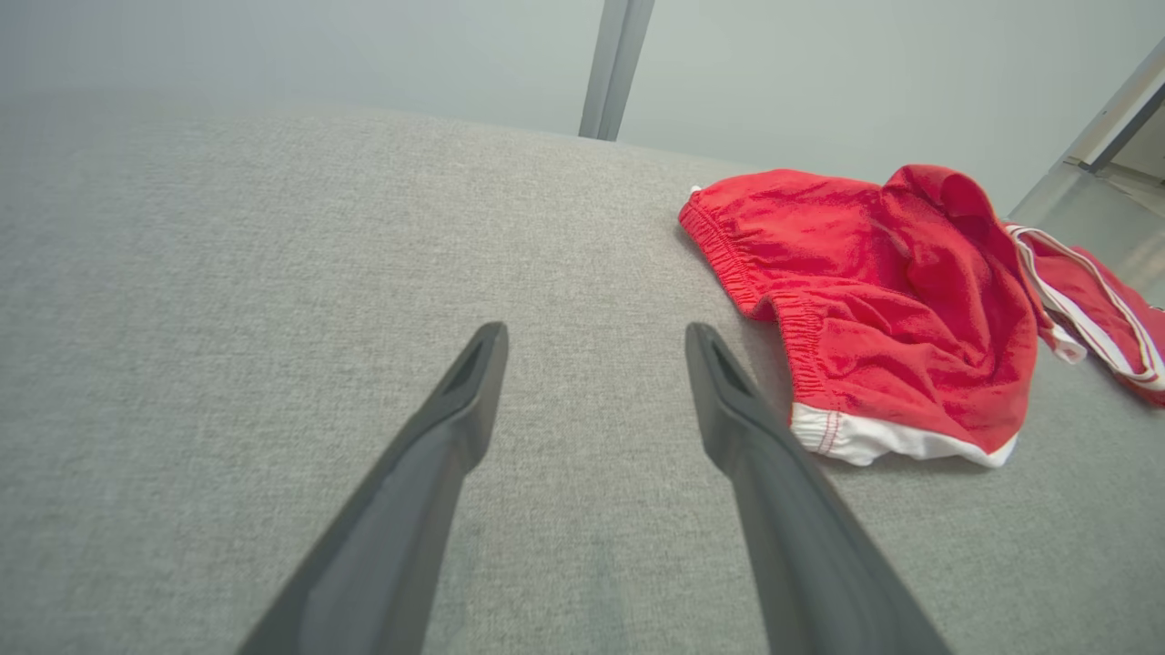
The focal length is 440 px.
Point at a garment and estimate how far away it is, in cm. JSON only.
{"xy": [879, 267], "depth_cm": 27.2}
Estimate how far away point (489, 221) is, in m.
0.27
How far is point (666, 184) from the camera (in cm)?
36.3
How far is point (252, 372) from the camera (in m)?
0.17
